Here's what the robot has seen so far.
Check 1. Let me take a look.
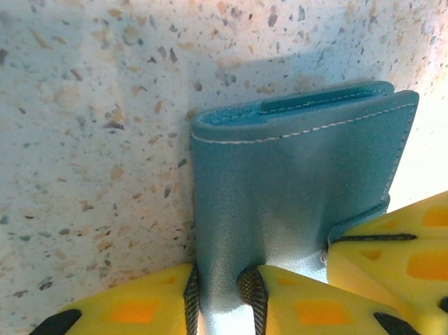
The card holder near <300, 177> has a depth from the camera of 78 millimetres.
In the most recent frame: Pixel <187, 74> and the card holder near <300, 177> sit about 38 millimetres from each other.
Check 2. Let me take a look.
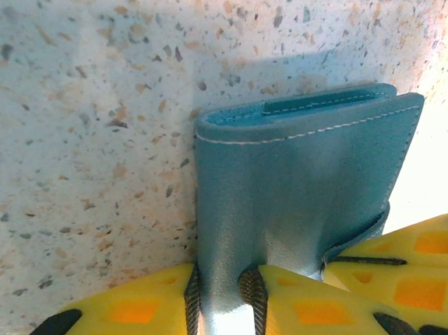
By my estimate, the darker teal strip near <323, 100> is 90 millimetres from the camera.
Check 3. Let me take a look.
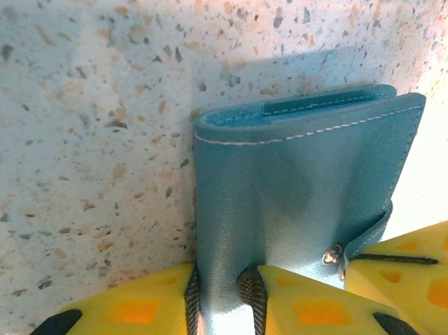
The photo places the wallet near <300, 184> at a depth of 78 millimetres.
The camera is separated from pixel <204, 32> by 65 millimetres.
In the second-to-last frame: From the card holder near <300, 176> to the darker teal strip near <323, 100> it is 28 millimetres.
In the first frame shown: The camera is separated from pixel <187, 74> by 68 millimetres.
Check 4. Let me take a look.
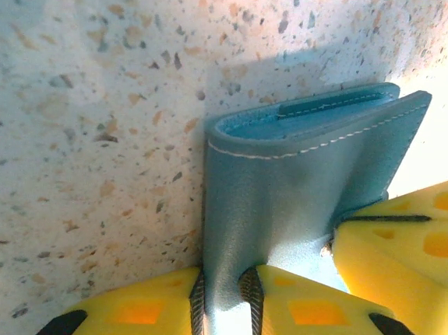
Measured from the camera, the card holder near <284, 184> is 69 millimetres away.
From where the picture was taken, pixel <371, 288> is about 79 millimetres away.
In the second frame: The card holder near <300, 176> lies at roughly 77 millimetres from the camera.
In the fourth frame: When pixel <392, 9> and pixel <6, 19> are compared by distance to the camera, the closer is pixel <6, 19>.
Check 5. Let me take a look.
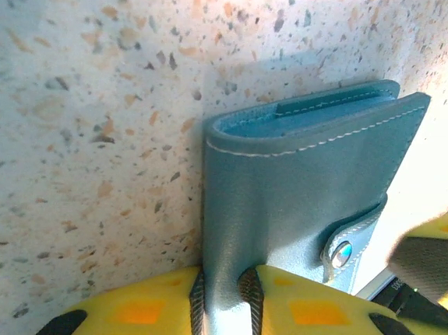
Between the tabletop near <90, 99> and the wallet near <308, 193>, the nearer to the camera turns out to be the tabletop.
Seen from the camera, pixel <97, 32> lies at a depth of 47 millimetres.
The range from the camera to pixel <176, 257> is 83 millimetres.
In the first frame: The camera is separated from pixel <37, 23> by 49 millimetres.
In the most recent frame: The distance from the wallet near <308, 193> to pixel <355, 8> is 53 millimetres.
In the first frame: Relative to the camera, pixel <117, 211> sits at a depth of 71 millimetres.
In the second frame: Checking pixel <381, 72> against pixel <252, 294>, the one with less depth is pixel <252, 294>.
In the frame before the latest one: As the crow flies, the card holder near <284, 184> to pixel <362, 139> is 25 millimetres.
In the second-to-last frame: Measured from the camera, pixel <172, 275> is 80 millimetres away.
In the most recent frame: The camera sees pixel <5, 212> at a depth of 50 millimetres.
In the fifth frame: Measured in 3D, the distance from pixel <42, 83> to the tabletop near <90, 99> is 7 millimetres.
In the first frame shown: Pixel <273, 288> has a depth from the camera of 72 millimetres.
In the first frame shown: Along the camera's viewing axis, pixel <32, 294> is 67 millimetres out.
